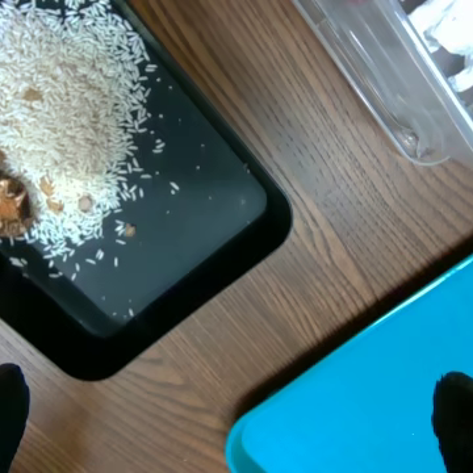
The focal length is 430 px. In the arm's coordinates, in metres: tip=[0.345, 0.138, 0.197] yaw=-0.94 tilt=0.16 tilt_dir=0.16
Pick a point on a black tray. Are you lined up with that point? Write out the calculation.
Black tray: at (212, 229)
Where the gripper would land: (211, 195)
Gap right in the picture ≈ 0.001 m
Gap up in the picture ≈ -0.024 m
Picture right, in the arm's axes = (cos(yaw), sin(yaw)) = (cos(-0.94), sin(-0.94)) = (0.590, -0.808)
Picture up, in the arm's axes = (-sin(yaw), cos(yaw)) = (0.808, 0.590)
Move = gap right · picture right + gap up · picture up = 0.001 · (0.590, -0.808) + (-0.024) · (0.808, 0.590) = (-0.019, -0.015) m
Goal = tip + move = (0.345, 0.138) + (-0.019, -0.015) = (0.326, 0.123) m
Length of the move = √((-0.019)² + (-0.015)²) = 0.024 m
Lined up (within 0.02 m)? 0.024 ≥ 0.02, so no
